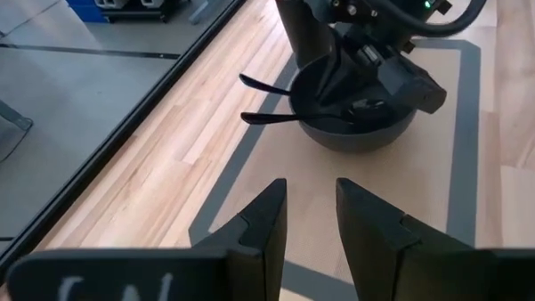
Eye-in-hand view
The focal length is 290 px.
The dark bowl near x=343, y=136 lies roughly 18.6 cm from the fingertips.
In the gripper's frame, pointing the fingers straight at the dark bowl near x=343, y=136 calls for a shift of 4.5 cm right and 3.6 cm down.
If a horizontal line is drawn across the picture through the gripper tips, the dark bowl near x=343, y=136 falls above it.
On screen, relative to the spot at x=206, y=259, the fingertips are higher.
